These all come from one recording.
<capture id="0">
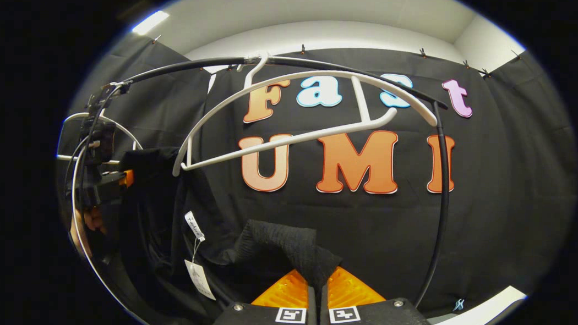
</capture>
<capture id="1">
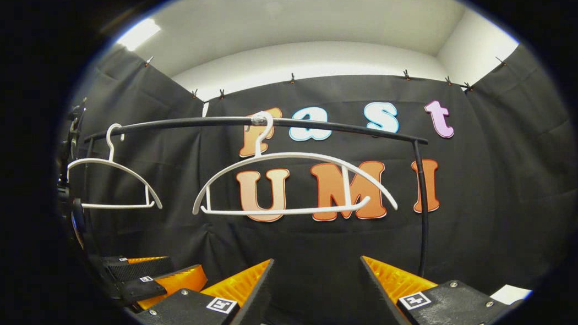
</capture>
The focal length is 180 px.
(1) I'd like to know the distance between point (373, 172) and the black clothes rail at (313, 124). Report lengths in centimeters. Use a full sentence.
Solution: The black clothes rail at (313, 124) lies at a distance from point (373, 172) of about 59.8 cm.
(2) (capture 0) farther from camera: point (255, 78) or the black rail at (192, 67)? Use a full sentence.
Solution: When point (255, 78) and the black rail at (192, 67) are compared by camera distance, the farther is point (255, 78).
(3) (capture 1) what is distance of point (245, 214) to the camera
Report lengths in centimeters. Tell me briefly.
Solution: Looking through the camera, point (245, 214) is about 28.4 cm away.
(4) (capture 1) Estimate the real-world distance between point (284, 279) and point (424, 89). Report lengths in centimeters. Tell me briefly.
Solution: From point (284, 279) to point (424, 89) it is 160.9 cm.
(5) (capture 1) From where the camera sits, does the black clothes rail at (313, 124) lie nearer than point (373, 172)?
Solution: Yes
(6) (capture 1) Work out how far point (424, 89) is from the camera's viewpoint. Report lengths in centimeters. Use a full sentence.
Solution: As far as I can tell, point (424, 89) is 83.3 cm from the camera.
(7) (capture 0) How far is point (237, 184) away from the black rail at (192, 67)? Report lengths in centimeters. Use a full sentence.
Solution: From point (237, 184) to the black rail at (192, 67) it is 77.5 cm.
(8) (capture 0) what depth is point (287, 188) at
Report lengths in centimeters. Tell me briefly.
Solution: The distance from the camera to point (287, 188) is 81.3 cm.
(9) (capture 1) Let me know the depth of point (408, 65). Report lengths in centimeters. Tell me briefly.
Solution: From the lens, point (408, 65) is about 121.3 cm away.
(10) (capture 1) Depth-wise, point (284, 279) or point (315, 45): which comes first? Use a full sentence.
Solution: Between point (284, 279) and point (315, 45), the one closer to the camera is point (284, 279).
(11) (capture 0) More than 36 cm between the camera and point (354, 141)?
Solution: Yes
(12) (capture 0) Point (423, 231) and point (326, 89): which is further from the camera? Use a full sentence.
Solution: Of point (423, 231) and point (326, 89), the one farther from the camera is point (326, 89).
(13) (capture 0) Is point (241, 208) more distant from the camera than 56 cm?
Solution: Yes
